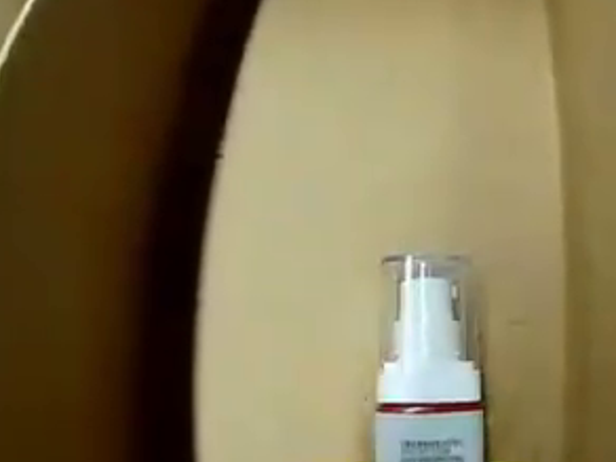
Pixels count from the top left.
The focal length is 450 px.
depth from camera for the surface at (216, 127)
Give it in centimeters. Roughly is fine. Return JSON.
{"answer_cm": 17}
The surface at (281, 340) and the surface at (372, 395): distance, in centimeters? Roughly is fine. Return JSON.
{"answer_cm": 3}
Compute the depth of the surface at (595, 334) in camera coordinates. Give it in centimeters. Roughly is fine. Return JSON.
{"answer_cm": 10}
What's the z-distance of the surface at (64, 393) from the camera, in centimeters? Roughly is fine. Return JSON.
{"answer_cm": 10}
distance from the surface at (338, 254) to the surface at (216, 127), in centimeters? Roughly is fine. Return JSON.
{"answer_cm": 7}
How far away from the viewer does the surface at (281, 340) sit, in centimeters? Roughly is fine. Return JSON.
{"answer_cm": 14}
